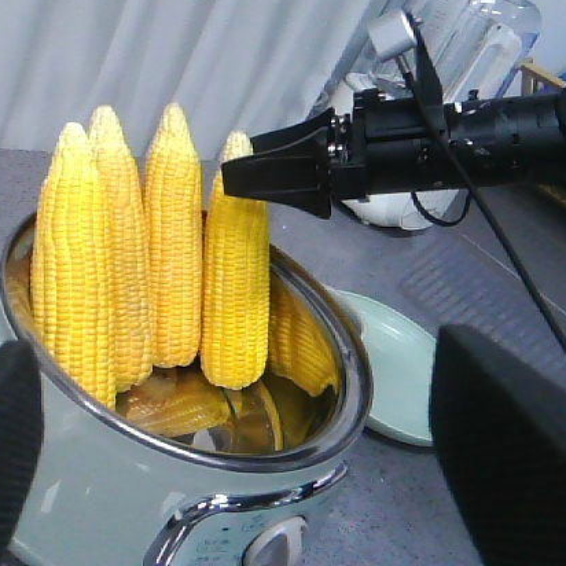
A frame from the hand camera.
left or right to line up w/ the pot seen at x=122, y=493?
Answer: Confirmed: left.
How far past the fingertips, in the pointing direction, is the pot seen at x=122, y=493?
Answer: 15.2 centimetres in the pointing direction.
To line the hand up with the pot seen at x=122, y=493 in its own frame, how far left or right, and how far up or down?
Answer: It's 5.0 centimetres to the left and 17.4 centimetres down.
